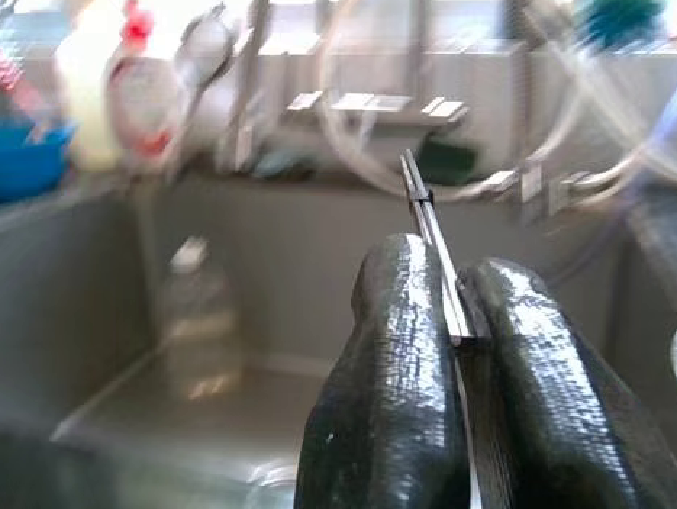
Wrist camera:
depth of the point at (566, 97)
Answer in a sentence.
Looking through the camera, the point at (566, 97) is about 0.538m away.
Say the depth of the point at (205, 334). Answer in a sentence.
Relative to the camera, the point at (205, 334) sits at a depth of 0.618m.
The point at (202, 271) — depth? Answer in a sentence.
Seen from the camera, the point at (202, 271) lies at a depth of 0.601m.
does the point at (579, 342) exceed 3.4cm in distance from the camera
Yes
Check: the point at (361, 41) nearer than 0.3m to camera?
No
